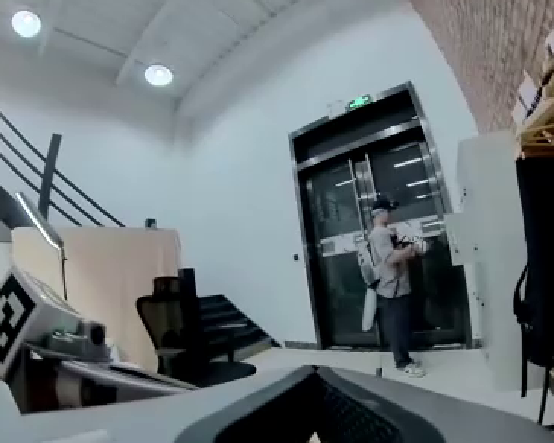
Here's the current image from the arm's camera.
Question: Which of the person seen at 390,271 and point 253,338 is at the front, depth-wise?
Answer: the person seen at 390,271

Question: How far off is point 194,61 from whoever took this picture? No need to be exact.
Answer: Roughly 4.1 m.

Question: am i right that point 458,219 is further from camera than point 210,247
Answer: no

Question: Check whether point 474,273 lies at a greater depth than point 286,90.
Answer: no

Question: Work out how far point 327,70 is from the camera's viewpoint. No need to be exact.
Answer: 3.0 m from the camera.

